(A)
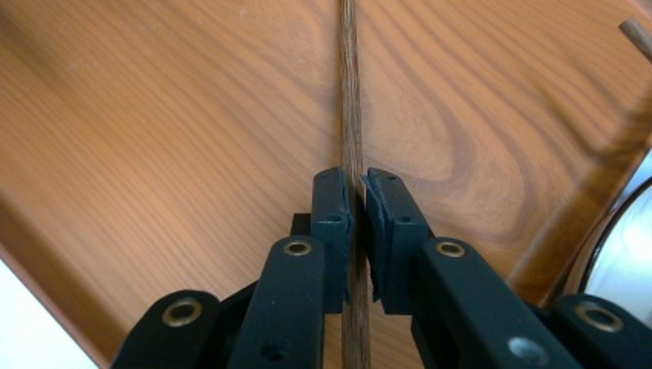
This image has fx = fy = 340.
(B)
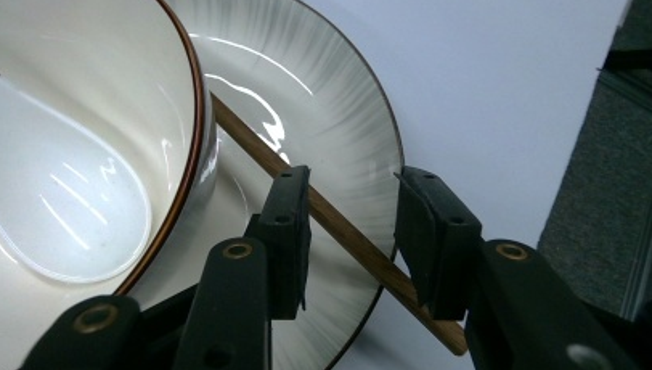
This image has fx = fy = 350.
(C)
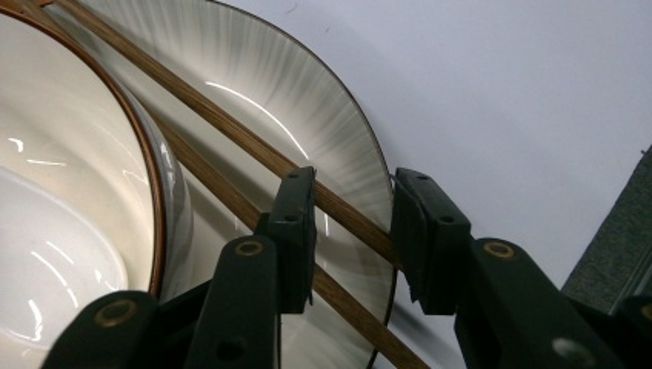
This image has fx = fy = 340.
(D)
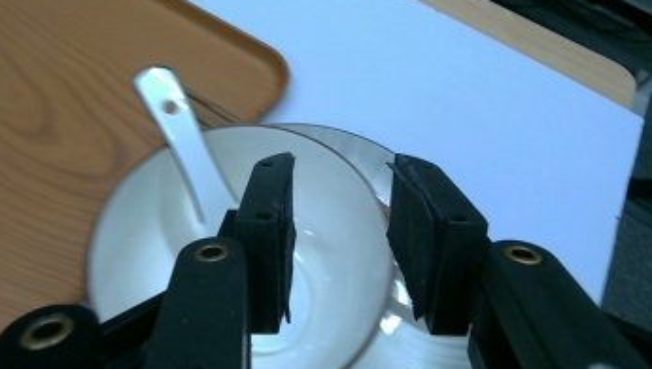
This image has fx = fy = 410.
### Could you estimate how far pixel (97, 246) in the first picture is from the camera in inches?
Estimated at 4.5 inches.

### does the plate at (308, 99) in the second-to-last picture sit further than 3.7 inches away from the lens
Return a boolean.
True

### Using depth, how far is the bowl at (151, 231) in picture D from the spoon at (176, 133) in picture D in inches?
1.8 inches or so.

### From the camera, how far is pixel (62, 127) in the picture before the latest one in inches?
4.4 inches from the camera.

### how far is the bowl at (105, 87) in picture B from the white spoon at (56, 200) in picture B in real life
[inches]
Straight line: 1.8 inches.

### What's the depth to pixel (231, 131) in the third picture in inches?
It's 4.7 inches away.

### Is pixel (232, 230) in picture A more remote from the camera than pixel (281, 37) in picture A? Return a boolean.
False

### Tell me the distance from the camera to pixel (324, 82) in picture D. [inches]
About 12.1 inches from the camera.

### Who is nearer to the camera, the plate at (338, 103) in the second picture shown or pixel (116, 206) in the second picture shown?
Pixel (116, 206) in the second picture shown sits closer.

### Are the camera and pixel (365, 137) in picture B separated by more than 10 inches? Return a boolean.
False

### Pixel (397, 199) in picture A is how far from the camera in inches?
3.3 inches from the camera.

